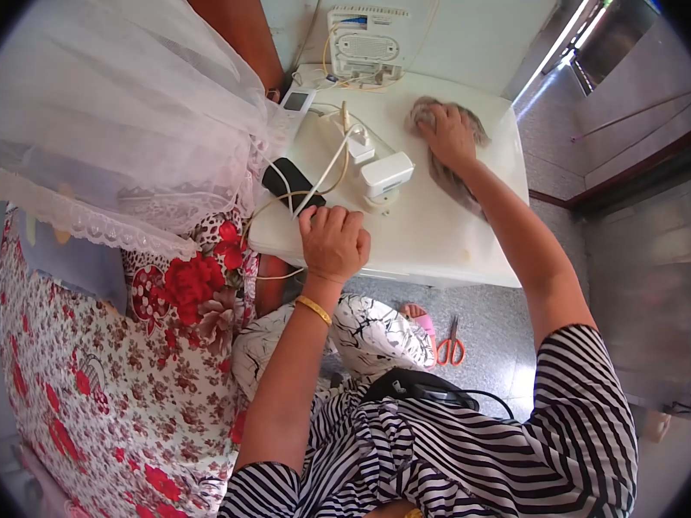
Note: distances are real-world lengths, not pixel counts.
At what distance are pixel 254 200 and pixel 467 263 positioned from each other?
33.1 cm

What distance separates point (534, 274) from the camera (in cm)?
25.0

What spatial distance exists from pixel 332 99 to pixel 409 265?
314mm

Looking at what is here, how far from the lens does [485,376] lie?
0.795 meters

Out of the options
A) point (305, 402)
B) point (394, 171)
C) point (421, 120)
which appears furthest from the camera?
point (421, 120)

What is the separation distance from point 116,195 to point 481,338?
43.35 inches

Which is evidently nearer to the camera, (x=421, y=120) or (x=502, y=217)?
(x=502, y=217)

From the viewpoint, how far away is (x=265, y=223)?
0.382 metres

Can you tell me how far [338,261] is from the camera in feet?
1.129

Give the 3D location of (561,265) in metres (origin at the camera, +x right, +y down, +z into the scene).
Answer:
(0.239, 0.006, 0.221)

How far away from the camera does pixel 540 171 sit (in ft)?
2.954

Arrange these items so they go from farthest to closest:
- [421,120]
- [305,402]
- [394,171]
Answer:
1. [421,120]
2. [394,171]
3. [305,402]

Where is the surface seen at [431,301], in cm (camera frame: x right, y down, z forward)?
(28.7, 14.0, 84.4)

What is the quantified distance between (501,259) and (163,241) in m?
0.465

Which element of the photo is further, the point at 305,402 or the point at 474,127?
the point at 474,127

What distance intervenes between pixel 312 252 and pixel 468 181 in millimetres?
243

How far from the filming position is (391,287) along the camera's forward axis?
851mm

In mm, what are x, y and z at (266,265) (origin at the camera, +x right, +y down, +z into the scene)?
(-179, 13, 583)

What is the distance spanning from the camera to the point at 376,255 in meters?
0.374

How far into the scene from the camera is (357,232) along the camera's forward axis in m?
0.342

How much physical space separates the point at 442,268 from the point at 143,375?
0.565 meters

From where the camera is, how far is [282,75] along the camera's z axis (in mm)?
440
